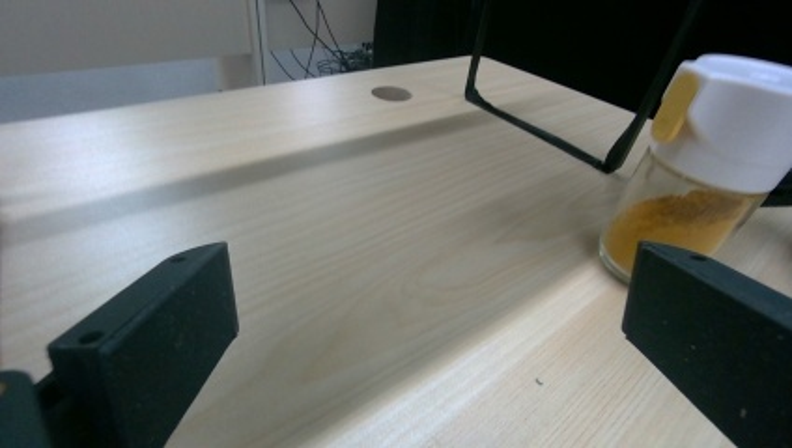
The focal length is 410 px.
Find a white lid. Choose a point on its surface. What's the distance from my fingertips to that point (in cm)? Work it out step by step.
Where the fingertips would meet: at (430, 251), depth ≈ 11.4 cm
White lid: at (721, 126), depth ≈ 19.6 cm
Forward = object depth − fingertip depth = 19.6 − 11.4 = 8.2 cm
Right of the fingertips ≈ 14.9 cm
Down from the fingertips ≈ -5.5 cm
Distance = √(forward² + right² + down²) = √(8.2² + 14.9² + (-5.5)²) = 17.9 cm
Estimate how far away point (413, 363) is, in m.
0.204
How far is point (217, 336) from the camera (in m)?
0.084
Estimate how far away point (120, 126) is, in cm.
36.5
